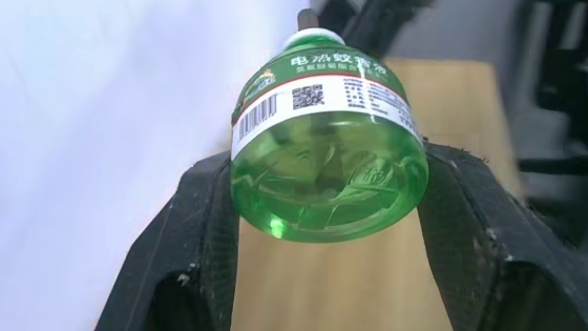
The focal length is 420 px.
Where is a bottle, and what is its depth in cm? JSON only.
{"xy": [328, 143], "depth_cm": 7.6}
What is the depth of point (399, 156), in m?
0.077
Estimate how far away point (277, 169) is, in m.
0.082
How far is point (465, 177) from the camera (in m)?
0.076
